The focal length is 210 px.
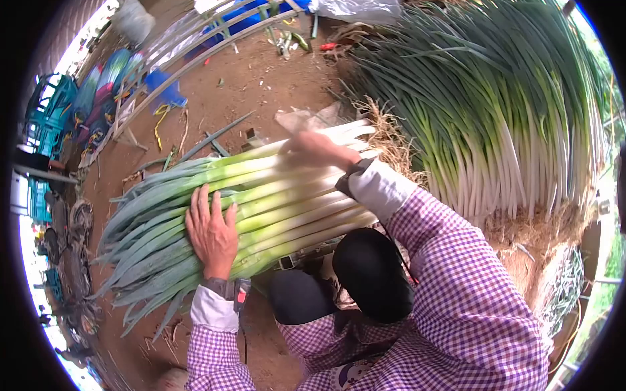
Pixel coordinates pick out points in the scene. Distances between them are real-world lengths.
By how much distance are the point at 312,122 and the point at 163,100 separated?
44.66 inches

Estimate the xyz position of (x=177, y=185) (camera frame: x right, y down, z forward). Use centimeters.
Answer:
(-29.6, -1.9, 37.8)

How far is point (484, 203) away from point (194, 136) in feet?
4.520

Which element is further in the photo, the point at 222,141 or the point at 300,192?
the point at 222,141

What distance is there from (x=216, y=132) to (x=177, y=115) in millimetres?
408

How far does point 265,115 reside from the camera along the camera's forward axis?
3.030ft

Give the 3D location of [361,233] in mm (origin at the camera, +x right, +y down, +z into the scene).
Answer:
(92, 73, 381)

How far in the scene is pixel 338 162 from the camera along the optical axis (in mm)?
355

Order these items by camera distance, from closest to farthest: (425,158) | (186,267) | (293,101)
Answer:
(186,267) → (425,158) → (293,101)

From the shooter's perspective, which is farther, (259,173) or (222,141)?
(222,141)

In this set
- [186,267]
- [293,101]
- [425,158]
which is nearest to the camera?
[186,267]

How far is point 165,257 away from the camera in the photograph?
346 mm

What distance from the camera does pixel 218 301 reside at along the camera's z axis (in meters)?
0.284

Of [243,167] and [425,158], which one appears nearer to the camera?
[243,167]

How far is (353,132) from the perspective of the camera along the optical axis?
48.5cm

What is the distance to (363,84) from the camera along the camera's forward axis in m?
0.828

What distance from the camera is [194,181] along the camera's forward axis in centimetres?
39.2

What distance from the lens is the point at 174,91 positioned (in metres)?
1.037

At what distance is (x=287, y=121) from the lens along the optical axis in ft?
2.914

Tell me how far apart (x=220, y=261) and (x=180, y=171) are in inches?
10.39

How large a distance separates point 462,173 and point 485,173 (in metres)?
0.113

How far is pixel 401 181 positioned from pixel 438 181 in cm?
49.9

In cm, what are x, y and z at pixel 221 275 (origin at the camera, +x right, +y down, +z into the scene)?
(-17.0, 14.8, 33.2)
